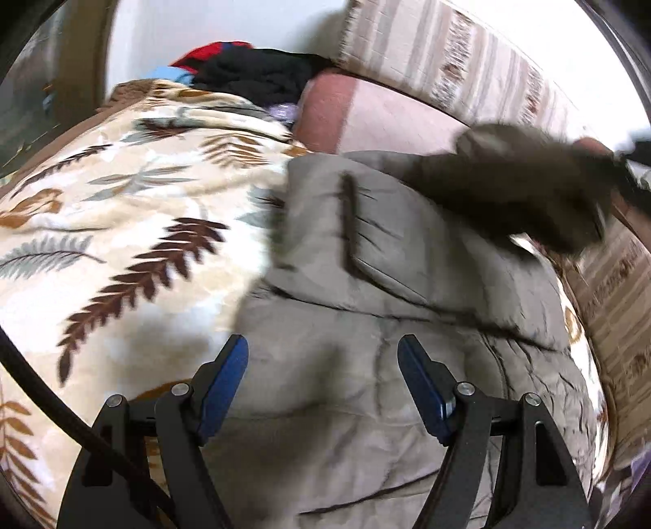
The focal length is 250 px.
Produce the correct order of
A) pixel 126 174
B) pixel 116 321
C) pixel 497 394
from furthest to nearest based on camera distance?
pixel 126 174, pixel 497 394, pixel 116 321

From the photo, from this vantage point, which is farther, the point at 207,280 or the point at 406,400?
the point at 207,280

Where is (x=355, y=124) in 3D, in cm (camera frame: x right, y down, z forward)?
(6.5, -30.5, 45.2)

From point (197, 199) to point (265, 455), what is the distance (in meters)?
0.260

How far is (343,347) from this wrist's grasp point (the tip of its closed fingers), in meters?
0.044

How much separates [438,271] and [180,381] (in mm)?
217

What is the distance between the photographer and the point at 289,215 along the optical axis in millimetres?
221

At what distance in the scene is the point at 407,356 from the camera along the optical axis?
99 mm

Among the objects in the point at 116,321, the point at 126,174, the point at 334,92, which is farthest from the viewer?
the point at 334,92

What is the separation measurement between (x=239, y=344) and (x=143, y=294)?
131 mm

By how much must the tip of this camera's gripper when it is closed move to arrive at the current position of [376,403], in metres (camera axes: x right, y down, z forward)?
(0.035, 0.051, 0.017)

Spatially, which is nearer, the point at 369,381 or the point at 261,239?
the point at 369,381

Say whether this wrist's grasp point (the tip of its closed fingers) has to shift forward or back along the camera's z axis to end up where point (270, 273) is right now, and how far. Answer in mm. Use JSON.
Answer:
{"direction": "forward", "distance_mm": 56}

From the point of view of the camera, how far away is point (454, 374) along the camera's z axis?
0.587ft

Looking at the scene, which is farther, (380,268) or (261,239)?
(261,239)

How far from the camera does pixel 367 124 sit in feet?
1.475

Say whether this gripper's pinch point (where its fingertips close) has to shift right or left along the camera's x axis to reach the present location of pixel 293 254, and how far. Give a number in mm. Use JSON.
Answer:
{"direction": "left", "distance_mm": 23}

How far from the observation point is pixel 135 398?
0.117m

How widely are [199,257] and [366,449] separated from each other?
7.98 inches

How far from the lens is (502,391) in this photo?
7.15 inches

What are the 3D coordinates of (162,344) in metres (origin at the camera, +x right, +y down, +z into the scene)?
(-0.119, 0.053, 0.152)

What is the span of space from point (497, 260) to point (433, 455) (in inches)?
8.12

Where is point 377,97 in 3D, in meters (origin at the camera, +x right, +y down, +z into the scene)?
(0.116, -0.376, 0.436)

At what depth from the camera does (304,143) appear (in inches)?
19.38

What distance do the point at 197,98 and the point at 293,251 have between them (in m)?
0.500

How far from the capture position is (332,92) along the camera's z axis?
1.432 ft

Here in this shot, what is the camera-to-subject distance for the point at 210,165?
0.321m
